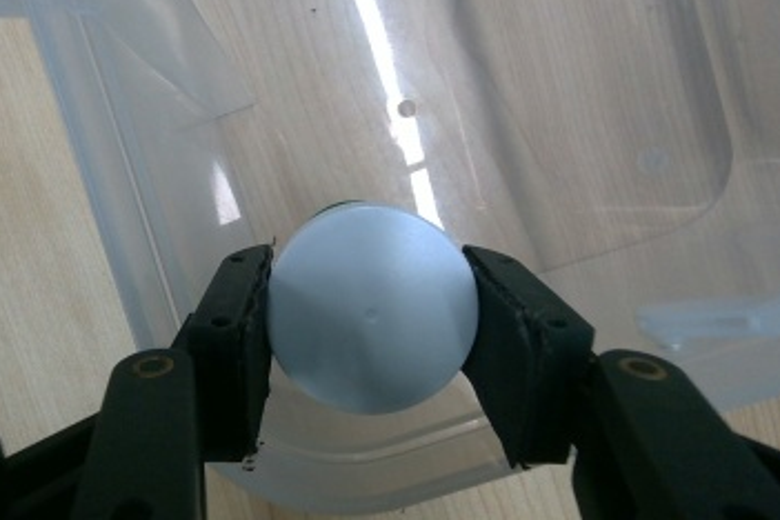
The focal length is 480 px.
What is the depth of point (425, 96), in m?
0.17
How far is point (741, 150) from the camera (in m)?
0.17
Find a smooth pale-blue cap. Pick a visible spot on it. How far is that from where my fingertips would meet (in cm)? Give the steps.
Where the fingertips would meet: pixel (361, 281), depth ~ 11.2 cm
Smooth pale-blue cap: pixel (372, 281), depth ~ 8.7 cm
Forward = object depth - fingertip depth = 8.7 - 11.2 = -2.5 cm
Right of the fingertips ~ 0.0 cm
Down from the fingertips ~ -0.1 cm
Distance = sqrt(forward**2 + right**2 + down**2) = sqrt((-2.5)**2 + 0.0**2 + (-0.1)**2) = 2.5 cm
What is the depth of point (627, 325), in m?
0.18
